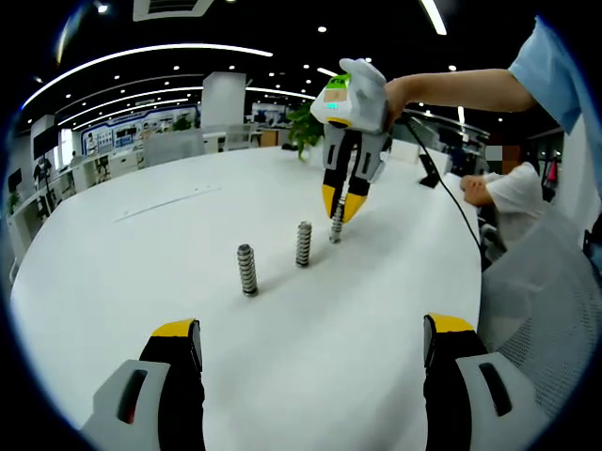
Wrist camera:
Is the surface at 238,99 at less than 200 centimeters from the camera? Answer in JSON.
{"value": false}

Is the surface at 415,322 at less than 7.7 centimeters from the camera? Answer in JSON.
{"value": false}

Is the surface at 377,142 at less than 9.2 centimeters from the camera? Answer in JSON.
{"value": false}

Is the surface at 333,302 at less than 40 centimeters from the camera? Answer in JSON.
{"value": true}

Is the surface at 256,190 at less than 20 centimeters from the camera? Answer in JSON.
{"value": false}

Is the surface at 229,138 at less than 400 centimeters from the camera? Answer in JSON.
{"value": true}

